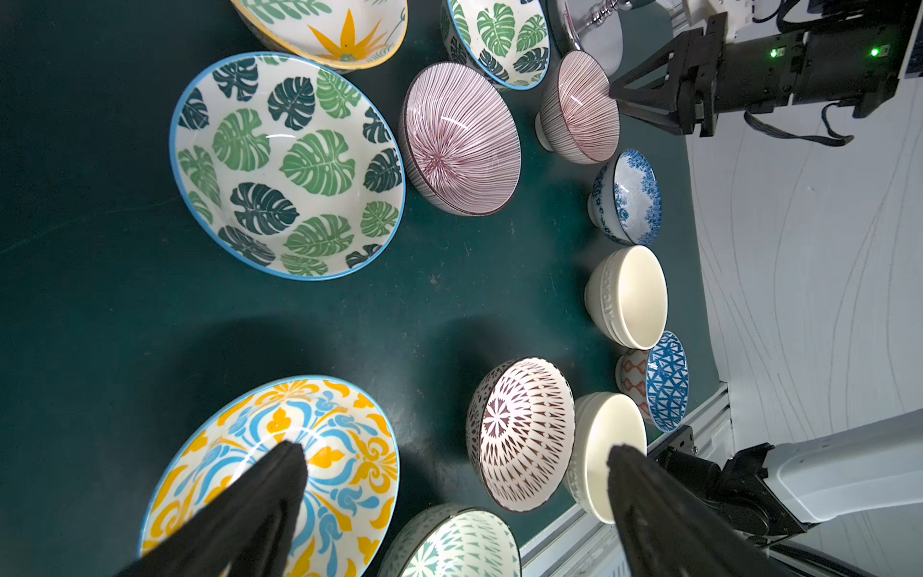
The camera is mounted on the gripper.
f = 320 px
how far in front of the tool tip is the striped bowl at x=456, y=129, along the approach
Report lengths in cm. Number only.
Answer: 24.4
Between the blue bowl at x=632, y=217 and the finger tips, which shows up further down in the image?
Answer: The finger tips
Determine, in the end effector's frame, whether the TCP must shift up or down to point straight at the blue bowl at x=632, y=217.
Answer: down
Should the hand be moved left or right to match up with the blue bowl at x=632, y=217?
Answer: right
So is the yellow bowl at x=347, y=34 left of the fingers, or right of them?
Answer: left
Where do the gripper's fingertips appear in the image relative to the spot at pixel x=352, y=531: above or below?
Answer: Above
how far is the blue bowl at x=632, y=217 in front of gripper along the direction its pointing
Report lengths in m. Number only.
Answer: 0.352
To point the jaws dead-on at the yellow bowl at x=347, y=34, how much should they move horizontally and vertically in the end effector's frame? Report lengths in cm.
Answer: left by 8.2; up by 13.2
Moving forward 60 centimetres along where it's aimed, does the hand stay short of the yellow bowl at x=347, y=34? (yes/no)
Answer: No
